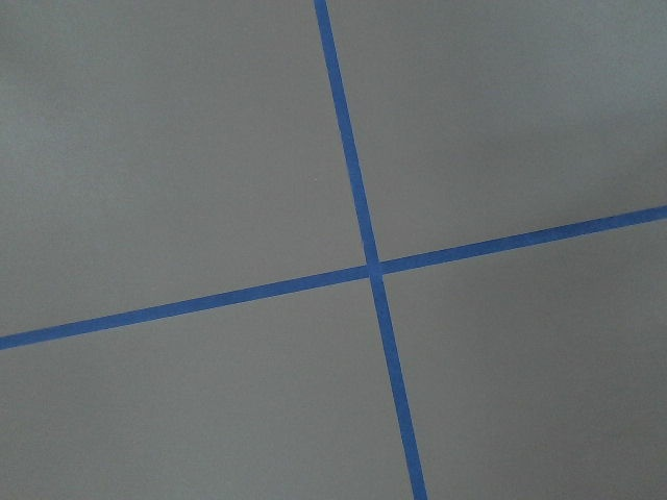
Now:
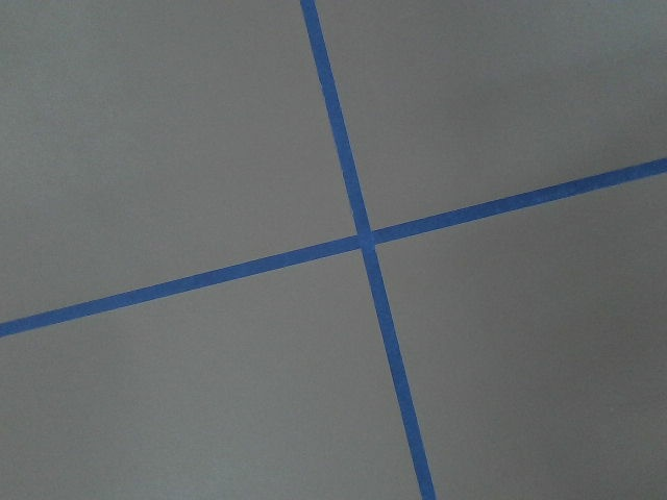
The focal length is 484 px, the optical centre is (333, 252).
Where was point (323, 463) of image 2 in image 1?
[324, 482]
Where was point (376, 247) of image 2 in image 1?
[383, 277]
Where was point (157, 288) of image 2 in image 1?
[178, 305]
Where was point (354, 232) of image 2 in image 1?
[364, 263]
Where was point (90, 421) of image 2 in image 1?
[101, 431]
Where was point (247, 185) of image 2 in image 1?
[268, 215]
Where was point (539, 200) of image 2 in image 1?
[531, 241]
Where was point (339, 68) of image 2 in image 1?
[356, 117]
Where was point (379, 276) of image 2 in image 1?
[385, 304]
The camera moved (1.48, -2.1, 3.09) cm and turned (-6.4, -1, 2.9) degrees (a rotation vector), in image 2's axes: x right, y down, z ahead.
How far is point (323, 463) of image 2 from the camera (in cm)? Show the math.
In image 1: (324, 482)
Lens distortion: small
Without the rotation = (324, 482) rotated by (6.4, 1, -2.9) degrees = (342, 419)
Disparity in y = 419 - 463 = -44 px
Pixels from centre = 419 - 252 = 167 px
Depth = (focal length * move down - pixels from centre * move ahead) / disparity = (484 * (-2.1) - 167 * 3.09) / (-44) = (-1016.4 - 516.03) / (-44) = -1532.43 / (-44) = 34.8 cm
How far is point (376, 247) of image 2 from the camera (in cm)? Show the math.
In image 1: (383, 277)
Lens distortion: small
Without the rotation = (383, 277) rotated by (6.4, 1, -2.9) degrees = (391, 220)
Disparity in y = 220 - 247 = -27 px
Pixels from centre = 220 - 252 = -32 px
Depth = (focal length * move down - pixels from centre * move ahead) / disparity = (484 * (-2.1) - (-32) * 3.09) / (-27) = (-1016.4 - (-98.88)) / (-27) = -917.52 / (-27) = 34.0 cm
